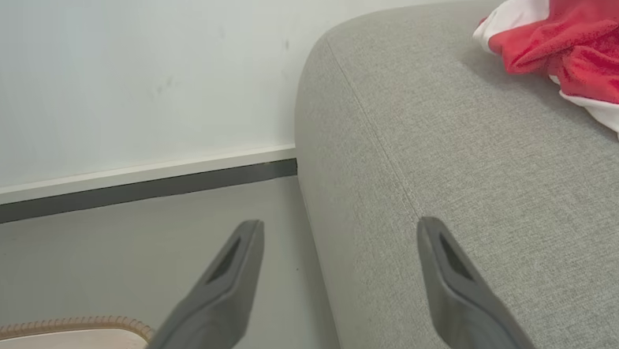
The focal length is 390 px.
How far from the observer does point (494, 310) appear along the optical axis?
7.4 cm

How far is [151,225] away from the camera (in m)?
0.692

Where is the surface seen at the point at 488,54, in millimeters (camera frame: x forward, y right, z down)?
(334, 156, -105)

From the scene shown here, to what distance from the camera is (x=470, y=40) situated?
0.359 meters

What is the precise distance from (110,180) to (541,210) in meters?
0.678

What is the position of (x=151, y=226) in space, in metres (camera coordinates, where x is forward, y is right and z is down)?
(0.692, -0.272, 0.091)

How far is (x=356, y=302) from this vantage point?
28.6 centimetres

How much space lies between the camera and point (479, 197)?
23.2cm

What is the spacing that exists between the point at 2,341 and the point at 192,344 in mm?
456

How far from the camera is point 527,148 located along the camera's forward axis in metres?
0.244

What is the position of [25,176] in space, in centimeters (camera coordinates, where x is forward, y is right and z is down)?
(67.5, -46.3, 0.5)

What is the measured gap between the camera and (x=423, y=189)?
0.257 m

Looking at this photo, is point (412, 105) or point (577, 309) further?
point (412, 105)

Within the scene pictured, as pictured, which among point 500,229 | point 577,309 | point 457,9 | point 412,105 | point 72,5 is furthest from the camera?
point 72,5

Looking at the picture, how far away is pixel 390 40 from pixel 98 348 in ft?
1.463

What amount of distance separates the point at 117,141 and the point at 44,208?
193 mm

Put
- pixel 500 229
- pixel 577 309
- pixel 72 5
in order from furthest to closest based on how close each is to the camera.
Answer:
1. pixel 72 5
2. pixel 500 229
3. pixel 577 309

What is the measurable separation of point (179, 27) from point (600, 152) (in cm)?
54.4

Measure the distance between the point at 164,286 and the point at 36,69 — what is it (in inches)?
13.79

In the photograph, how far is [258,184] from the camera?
2.487 feet

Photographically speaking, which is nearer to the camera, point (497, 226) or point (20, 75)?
point (497, 226)

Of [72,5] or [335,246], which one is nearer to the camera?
[335,246]

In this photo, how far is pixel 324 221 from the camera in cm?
38.1
